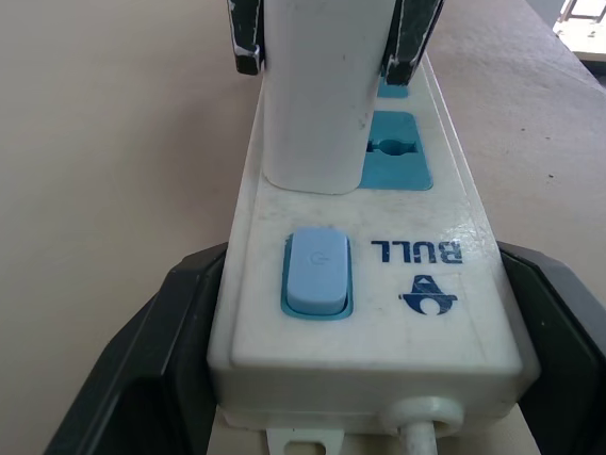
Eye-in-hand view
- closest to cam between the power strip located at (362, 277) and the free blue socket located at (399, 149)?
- The power strip is closer to the camera.
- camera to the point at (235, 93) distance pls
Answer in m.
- I'd estimate 0.174 m.
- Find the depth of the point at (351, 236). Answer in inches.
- 3.5 in from the camera.
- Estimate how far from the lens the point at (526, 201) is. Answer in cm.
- The camera is 13.8 cm from the point at (526, 201).
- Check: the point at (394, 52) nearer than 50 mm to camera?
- No
